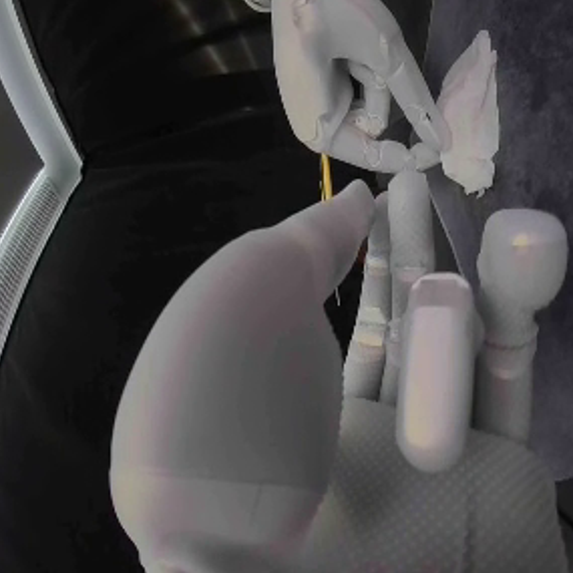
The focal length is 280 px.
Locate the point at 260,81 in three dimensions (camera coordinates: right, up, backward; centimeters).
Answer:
(-12.7, 69.4, -103.5)

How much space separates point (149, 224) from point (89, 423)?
2.057 ft

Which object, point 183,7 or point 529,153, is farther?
point 183,7

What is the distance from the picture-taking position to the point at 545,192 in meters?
0.10

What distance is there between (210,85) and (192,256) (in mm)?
614

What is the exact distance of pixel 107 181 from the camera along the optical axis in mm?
1174

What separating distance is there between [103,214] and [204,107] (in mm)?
595

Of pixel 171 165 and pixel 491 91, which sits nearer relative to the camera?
pixel 491 91

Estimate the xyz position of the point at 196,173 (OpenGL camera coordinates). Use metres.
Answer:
(-0.389, 0.376, -1.091)

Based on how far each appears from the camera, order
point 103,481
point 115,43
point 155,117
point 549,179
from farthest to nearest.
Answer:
point 155,117 → point 115,43 → point 103,481 → point 549,179

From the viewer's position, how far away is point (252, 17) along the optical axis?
848mm

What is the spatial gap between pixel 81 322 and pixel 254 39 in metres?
1.09

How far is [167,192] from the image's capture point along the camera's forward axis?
107.4 cm

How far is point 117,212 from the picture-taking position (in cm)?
107.6

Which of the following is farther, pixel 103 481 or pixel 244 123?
pixel 244 123

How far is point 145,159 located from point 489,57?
138.3cm

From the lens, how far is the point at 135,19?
0.82 meters

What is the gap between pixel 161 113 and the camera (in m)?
1.11

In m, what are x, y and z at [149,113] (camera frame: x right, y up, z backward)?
(-0.659, 0.636, -1.106)

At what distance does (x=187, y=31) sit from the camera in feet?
2.89

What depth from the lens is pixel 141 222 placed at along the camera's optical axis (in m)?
1.03

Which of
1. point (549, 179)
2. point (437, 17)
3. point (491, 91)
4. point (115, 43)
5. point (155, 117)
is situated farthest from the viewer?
point (155, 117)

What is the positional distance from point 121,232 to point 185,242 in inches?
12.99
